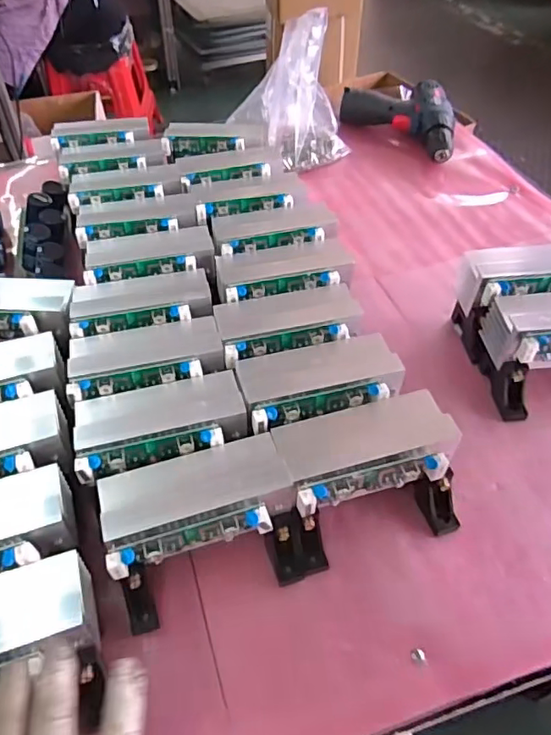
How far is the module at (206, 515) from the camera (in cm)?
39.0
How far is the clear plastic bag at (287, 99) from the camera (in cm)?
78.3
